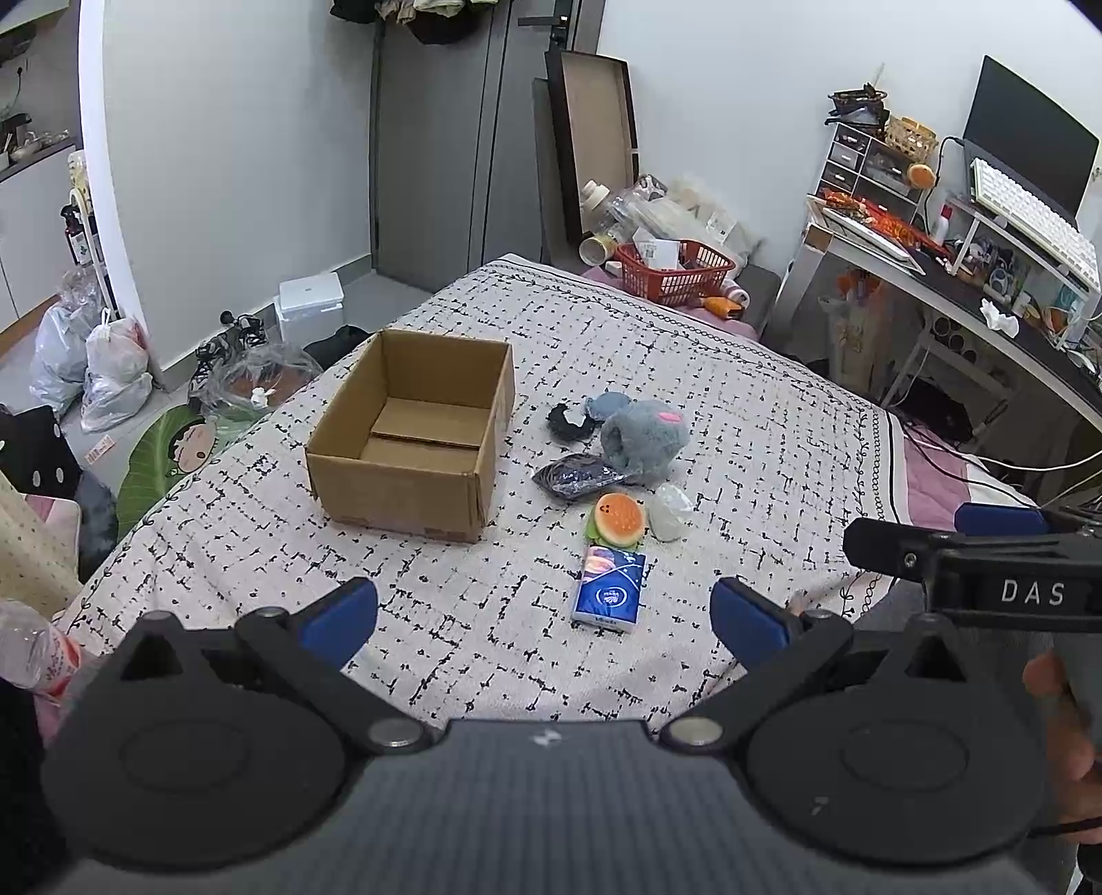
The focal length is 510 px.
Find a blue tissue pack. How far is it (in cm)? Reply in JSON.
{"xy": [610, 585], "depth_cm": 41.2}
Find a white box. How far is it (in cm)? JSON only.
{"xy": [311, 303], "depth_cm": 130.6}
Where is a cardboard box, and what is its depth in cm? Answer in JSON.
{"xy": [403, 445], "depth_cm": 53.5}
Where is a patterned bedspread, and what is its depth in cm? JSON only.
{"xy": [786, 458], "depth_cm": 57.7}
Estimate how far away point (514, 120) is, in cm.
119.2
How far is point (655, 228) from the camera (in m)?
0.912
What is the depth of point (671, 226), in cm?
95.2
